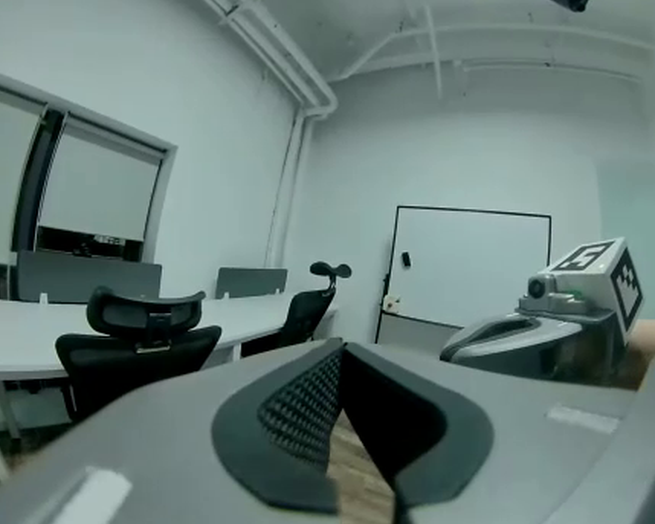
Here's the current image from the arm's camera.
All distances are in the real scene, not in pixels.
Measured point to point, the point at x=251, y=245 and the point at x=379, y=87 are 2.32 m apart.
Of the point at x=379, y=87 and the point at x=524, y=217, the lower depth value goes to the point at x=524, y=217.
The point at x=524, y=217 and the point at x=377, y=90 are 2.11 m apart.
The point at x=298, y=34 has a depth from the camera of 1.86 m.
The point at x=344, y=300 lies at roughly 2.30 m from the camera.
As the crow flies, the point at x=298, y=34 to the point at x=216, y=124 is 1.63 m.
